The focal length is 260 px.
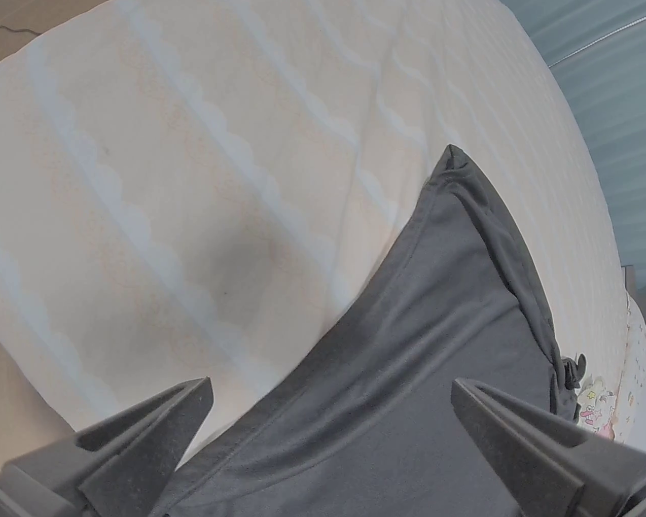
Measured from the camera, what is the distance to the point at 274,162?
0.165 meters

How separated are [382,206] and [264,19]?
186mm

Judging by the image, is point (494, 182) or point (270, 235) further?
point (494, 182)

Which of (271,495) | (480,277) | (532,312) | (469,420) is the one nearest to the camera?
(469,420)

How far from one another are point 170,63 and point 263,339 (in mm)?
191

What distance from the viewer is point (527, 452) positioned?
45 mm

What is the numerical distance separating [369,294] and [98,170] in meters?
0.186

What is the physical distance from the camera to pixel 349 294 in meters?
0.177

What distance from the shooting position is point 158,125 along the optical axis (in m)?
0.134

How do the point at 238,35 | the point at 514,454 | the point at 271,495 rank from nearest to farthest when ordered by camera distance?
the point at 514,454
the point at 271,495
the point at 238,35

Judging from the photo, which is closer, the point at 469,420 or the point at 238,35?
the point at 469,420

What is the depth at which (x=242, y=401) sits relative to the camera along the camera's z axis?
0.457 feet

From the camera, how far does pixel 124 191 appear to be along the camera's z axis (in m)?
0.123

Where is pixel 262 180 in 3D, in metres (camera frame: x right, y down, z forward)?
(-0.038, -0.049, 0.161)

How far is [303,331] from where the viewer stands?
160 mm

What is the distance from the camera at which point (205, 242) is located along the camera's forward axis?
142 mm

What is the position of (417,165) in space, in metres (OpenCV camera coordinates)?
(0.085, -0.084, 0.221)

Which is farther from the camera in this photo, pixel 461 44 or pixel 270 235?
pixel 461 44

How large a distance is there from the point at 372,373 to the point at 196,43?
26.1 cm

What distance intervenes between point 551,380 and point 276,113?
0.518m

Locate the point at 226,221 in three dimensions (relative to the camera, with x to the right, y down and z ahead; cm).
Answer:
(-5.7, -2.2, 14.8)

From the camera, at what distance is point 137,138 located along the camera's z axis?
5.02 inches

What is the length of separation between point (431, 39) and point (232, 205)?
1.167ft
